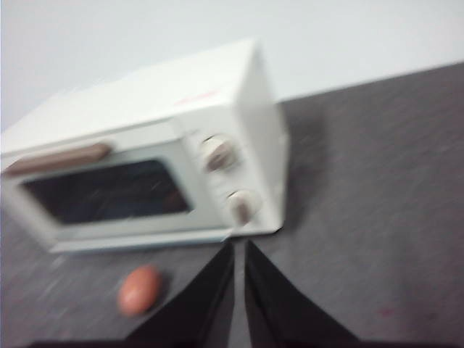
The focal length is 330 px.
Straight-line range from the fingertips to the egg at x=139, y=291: 29.7 centimeters.
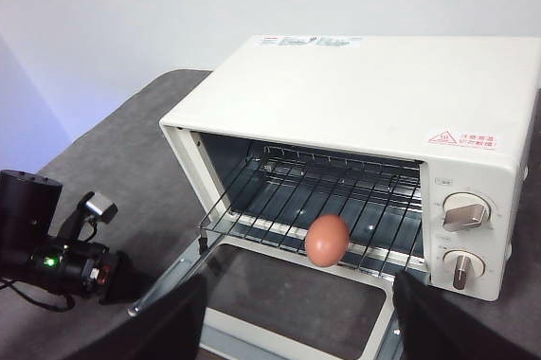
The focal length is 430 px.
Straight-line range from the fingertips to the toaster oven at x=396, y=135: 26.4 centimeters.
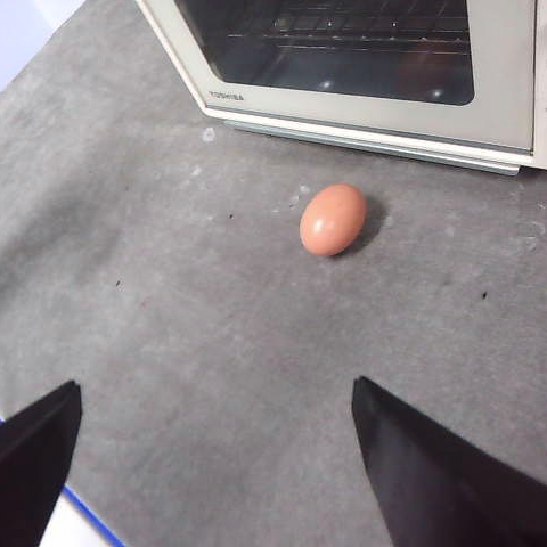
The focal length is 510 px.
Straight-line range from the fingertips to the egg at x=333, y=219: 26.5 centimeters.
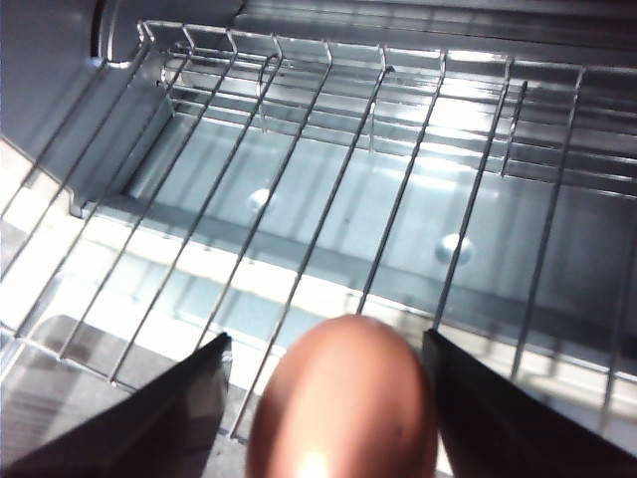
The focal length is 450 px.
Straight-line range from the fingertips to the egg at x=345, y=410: 3.5 centimeters.
